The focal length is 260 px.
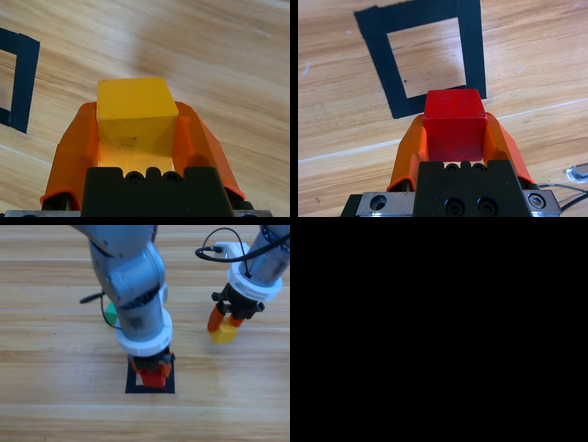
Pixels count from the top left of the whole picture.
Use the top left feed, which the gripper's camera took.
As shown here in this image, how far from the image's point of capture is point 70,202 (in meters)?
0.089

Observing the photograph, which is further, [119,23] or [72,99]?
[72,99]

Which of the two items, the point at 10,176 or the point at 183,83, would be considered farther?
the point at 10,176

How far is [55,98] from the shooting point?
23.4 cm

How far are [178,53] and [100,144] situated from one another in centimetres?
10.4

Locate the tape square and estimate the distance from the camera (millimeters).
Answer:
[22,82], 230 millimeters

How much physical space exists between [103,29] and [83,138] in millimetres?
116

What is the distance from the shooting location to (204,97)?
21.6 cm

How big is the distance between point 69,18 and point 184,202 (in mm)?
173

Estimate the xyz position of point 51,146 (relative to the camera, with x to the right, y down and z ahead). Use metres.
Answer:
(-0.096, 0.039, 0.262)

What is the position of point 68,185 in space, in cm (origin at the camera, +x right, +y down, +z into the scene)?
(-2.7, 2.7, 9.0)

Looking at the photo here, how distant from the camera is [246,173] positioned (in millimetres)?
246

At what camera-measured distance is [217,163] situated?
101 millimetres

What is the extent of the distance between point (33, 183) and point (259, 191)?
23.9 centimetres

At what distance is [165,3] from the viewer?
18.5 cm

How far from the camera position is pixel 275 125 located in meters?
0.220

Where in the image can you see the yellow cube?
[132, 111]

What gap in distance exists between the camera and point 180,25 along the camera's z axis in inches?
7.52

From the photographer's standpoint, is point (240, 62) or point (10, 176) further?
point (10, 176)
